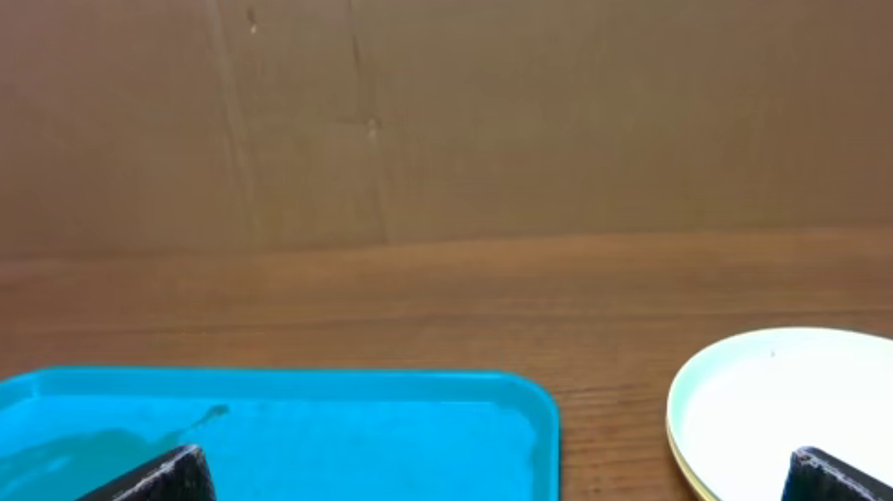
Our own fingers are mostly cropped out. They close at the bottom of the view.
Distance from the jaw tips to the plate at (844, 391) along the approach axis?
0.228 m
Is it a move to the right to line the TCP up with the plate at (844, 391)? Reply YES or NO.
YES
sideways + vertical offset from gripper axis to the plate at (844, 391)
0.214 m right, 0.155 m down
